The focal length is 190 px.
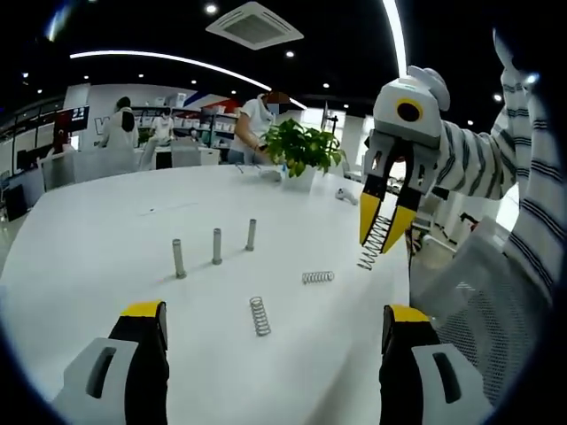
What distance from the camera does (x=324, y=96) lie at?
4711 millimetres

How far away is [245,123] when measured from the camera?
53.29 inches

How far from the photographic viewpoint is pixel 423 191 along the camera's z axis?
0.141 meters

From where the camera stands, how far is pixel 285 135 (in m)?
0.785

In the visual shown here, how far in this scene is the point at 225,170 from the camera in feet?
3.596

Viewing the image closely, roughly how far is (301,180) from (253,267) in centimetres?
65.2

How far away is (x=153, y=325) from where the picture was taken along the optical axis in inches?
2.66

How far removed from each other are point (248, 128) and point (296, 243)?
4.220 feet

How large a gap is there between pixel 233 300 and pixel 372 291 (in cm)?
22.6

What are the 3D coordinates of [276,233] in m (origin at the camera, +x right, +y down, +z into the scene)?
(-0.005, 0.028, 0.425)

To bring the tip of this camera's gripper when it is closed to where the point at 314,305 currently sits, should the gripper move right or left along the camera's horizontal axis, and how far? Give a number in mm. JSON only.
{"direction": "right", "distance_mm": 44}

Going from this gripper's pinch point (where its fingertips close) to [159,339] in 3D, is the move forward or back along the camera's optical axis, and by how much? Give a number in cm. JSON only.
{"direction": "back", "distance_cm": 5.2}

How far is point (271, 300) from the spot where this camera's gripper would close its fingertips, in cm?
12.9

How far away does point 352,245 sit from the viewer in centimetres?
42.7

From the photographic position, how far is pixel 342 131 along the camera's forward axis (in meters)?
5.419

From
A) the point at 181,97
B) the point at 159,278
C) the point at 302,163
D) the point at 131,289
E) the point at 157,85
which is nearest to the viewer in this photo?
the point at 131,289

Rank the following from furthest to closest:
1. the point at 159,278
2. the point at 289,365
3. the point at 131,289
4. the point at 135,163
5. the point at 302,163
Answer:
1. the point at 135,163
2. the point at 302,163
3. the point at 159,278
4. the point at 131,289
5. the point at 289,365

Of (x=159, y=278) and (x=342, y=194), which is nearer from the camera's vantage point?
(x=159, y=278)

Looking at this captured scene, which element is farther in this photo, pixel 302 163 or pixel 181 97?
pixel 181 97

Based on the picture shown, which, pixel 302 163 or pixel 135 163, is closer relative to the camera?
pixel 302 163

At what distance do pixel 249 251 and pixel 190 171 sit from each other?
31.77 inches

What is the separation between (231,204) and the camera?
1.799 ft

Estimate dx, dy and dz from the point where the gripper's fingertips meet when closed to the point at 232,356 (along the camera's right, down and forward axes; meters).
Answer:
(-0.050, 0.077, 0.032)

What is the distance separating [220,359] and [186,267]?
15.9 cm

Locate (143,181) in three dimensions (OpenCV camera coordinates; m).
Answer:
(-0.579, -0.167, 0.641)

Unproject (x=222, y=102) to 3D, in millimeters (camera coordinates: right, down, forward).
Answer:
(-1913, -4025, 5253)

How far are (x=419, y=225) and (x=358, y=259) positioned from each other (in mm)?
2424
